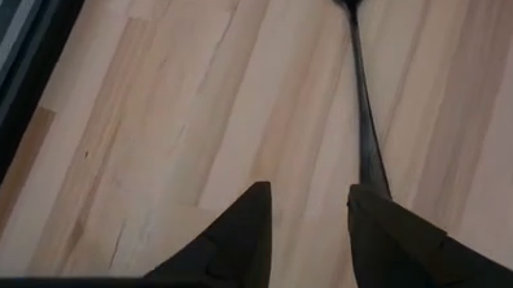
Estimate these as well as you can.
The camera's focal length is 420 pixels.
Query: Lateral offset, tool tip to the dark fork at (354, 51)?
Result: 3.3 centimetres to the right, approximately.
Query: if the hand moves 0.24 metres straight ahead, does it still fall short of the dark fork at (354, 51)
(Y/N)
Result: N
